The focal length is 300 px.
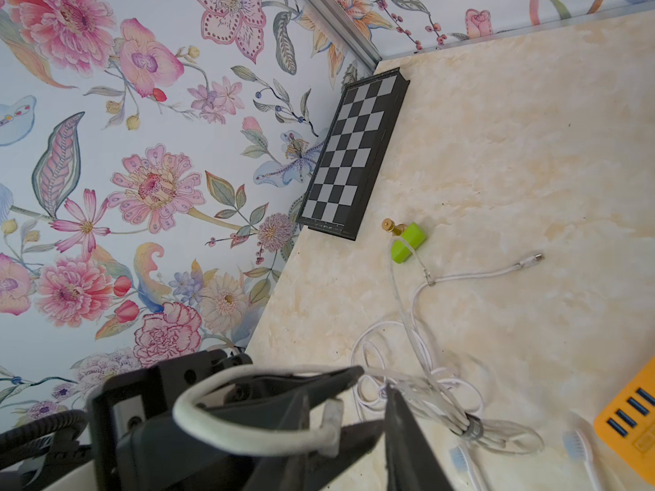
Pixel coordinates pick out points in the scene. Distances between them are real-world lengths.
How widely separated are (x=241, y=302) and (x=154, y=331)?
0.18 m

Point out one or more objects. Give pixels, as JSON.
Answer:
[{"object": "looped white cable", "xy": [225, 428]}]

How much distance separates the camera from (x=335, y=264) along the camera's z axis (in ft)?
1.88

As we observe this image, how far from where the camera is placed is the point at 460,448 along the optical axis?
1.065ft

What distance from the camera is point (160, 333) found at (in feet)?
2.17

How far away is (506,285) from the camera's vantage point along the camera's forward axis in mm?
338

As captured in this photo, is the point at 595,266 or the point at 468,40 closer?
the point at 595,266

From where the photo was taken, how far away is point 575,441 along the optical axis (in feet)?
0.85

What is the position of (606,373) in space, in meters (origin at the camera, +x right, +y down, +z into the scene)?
(0.252, 0.107, 0.256)

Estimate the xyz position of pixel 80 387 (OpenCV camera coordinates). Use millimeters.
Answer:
(-469, 253, 612)

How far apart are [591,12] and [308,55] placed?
496 millimetres

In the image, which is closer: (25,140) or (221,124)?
(25,140)

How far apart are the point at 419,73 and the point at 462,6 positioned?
0.381 ft

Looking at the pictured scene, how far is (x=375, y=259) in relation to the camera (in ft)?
1.65

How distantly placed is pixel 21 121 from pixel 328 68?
54.5cm

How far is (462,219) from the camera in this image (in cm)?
40.4

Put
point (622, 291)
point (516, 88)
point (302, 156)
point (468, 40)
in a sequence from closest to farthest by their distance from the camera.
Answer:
point (622, 291)
point (516, 88)
point (468, 40)
point (302, 156)

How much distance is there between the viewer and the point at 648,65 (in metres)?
0.29
